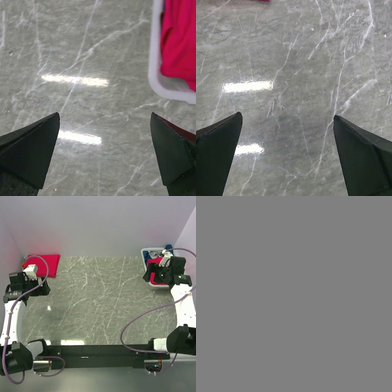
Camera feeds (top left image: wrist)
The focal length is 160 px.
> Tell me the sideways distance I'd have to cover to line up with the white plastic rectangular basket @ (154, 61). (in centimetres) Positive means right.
+7.6
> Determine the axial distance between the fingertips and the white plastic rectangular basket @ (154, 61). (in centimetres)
12.9
